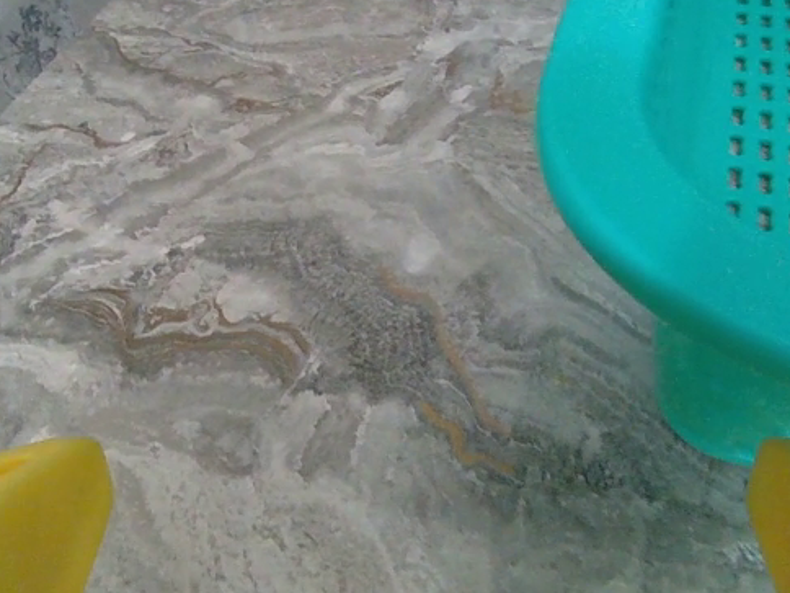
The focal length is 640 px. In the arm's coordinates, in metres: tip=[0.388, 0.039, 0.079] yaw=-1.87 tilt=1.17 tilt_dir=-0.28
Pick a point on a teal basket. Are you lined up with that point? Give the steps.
Teal basket: at (733, 111)
Going straight down, the gripper lands at: (439, 581)
Error right in the picture ≈ 0.105 m
Error up in the picture ≈ 0.145 m
Picture right, in the arm's axes = (cos(yaw), sin(yaw)) = (cos(-1.87), sin(-1.87)) = (-0.295, -0.956)
Picture up, in the arm's axes = (-sin(yaw), cos(yaw)) = (0.956, -0.295)
Move = error right × picture right + error up × picture up = 0.105 × (-0.295, -0.956) + 0.145 × (0.956, -0.295) = (0.108, -0.143) m
Target = tip + move = (0.388, 0.039) + (0.108, -0.143) = (0.496, -0.104) m
Distance to move = √(0.108² + (-0.143)²) = 0.179 m
Lined up (within 0.02 m)? 0.179 ≥ 0.02, so no
